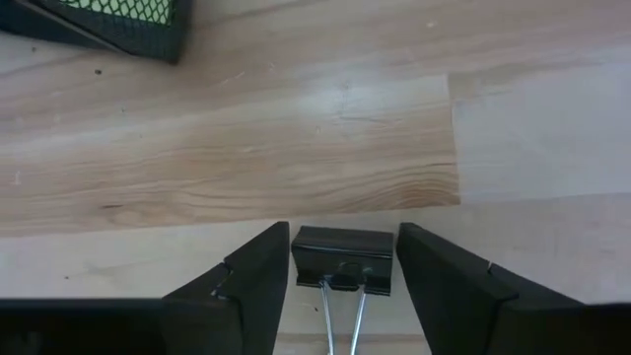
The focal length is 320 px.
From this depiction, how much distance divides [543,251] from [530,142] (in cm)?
3.2

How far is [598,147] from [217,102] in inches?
4.63

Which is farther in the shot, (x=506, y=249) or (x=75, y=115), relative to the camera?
(x=75, y=115)

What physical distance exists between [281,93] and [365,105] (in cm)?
2.8

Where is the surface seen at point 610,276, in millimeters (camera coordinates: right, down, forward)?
(83, 28, 90)

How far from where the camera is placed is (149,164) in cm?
11.7

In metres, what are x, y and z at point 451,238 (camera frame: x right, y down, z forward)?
(0.041, 0.018, 0.098)

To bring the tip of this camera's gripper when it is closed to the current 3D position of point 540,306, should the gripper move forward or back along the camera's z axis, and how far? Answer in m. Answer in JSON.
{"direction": "back", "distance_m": 0.053}

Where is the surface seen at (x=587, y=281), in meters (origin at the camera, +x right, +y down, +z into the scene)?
(0.078, 0.029, 0.091)

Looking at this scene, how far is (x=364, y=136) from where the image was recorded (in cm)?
10.2

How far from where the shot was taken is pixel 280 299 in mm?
90

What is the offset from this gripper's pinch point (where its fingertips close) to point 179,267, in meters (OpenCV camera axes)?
(-0.060, 0.014, 0.007)

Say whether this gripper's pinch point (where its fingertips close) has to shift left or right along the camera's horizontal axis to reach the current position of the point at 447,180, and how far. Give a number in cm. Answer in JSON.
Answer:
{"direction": "right", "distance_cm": 2.9}

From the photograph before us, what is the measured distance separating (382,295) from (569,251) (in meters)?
0.055

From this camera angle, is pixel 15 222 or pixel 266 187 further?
pixel 15 222

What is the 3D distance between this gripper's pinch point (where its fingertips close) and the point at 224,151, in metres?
0.051

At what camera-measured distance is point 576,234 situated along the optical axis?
0.300 ft

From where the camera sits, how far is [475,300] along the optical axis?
6.5 cm

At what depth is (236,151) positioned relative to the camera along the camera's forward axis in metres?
0.111

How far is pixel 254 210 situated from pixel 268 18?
0.065m

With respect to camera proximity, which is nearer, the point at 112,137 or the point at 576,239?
the point at 576,239

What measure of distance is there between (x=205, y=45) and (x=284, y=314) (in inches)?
3.81

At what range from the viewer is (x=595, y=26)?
89 mm

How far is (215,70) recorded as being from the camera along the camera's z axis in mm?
111

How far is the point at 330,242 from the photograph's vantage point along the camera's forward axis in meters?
0.097
